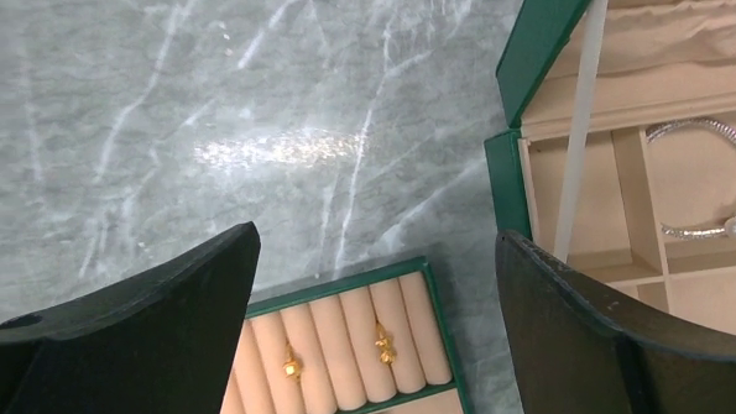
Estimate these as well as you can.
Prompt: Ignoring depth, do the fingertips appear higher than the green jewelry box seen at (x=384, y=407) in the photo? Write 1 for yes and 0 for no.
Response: 1

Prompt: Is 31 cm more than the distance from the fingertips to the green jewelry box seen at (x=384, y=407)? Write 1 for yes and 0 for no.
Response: 1

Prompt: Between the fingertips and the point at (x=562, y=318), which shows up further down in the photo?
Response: the point at (x=562, y=318)

